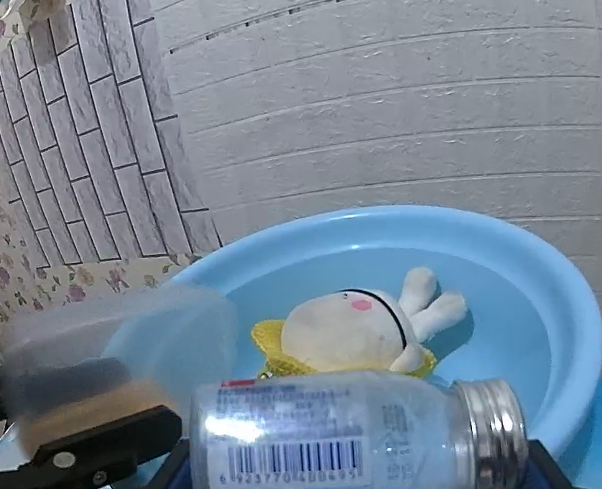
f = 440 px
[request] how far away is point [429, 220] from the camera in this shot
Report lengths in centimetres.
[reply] 28.6cm
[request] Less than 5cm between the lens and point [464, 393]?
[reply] no
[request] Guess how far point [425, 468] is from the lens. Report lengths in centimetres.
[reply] 8.3cm
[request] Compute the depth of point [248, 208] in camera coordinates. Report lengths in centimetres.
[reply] 80.6cm
